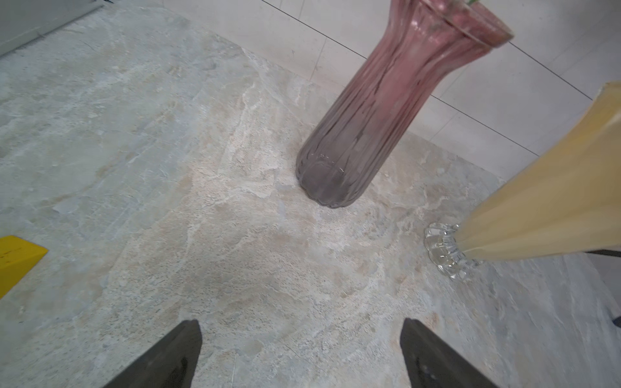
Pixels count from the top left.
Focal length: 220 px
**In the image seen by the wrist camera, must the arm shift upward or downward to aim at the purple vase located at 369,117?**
up

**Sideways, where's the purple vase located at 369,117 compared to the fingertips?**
6.4 centimetres to the right

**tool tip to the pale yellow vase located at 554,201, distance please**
26.8 centimetres

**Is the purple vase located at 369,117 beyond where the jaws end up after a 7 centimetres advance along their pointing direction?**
yes

